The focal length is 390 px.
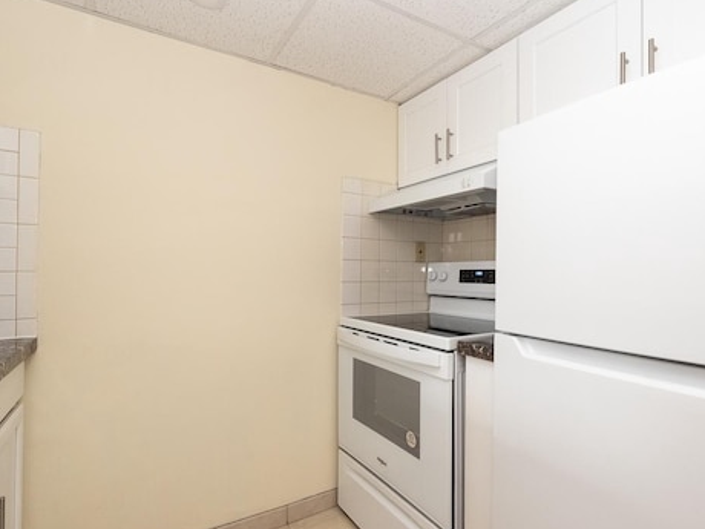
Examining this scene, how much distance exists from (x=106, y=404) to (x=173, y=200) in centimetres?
80

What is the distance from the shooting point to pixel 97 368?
1467 mm

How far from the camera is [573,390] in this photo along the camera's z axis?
0.87 m

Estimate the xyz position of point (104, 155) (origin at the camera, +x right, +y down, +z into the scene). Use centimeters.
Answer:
(-89, -39, 150)

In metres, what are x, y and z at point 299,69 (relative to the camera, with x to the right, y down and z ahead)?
(-0.23, -0.88, 1.84)

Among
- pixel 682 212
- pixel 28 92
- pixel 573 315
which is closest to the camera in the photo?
pixel 682 212

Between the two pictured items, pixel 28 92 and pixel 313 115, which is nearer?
pixel 28 92

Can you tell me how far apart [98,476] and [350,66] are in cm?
193

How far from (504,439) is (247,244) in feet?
4.12

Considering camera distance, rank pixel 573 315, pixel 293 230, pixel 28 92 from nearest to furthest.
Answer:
1. pixel 573 315
2. pixel 28 92
3. pixel 293 230

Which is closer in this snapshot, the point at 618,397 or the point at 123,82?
the point at 618,397

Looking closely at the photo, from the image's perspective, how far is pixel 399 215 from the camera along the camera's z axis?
2.12 m

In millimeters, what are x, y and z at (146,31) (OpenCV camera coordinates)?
(-780, -887, 1596)

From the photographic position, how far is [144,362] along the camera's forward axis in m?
1.53

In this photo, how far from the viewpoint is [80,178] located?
4.80ft

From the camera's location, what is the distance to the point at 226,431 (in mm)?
1670

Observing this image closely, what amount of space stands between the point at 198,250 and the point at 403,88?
126 cm

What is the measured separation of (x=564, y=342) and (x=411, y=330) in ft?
2.04

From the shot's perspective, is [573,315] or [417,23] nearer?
[573,315]

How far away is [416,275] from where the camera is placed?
216 centimetres

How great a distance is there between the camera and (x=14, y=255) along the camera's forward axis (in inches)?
53.8

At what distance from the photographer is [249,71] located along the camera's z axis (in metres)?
1.78

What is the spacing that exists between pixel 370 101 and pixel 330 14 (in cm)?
66
